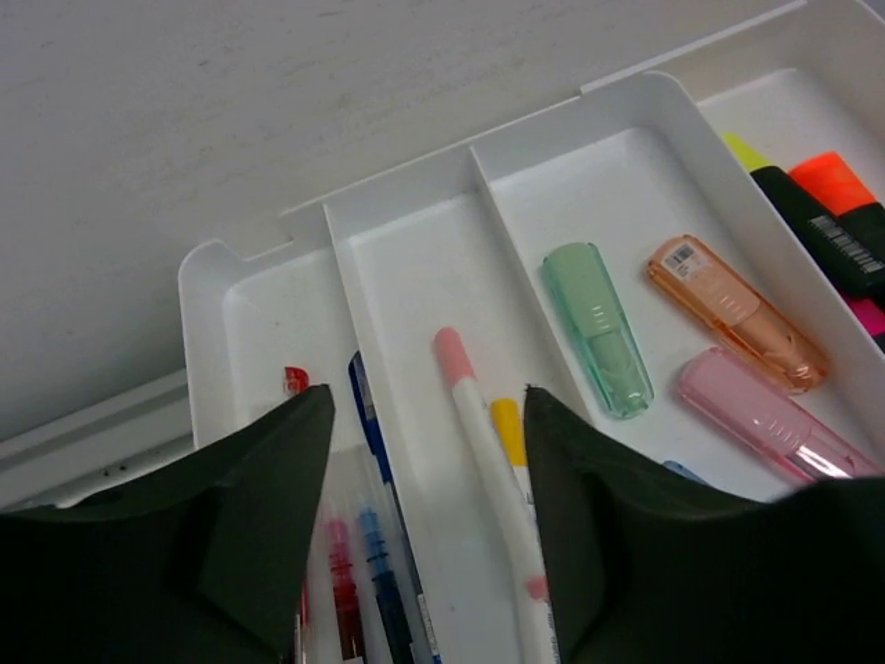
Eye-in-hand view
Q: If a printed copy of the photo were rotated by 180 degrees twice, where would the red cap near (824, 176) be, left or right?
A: right
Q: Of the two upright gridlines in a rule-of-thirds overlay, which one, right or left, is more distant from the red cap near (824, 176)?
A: left
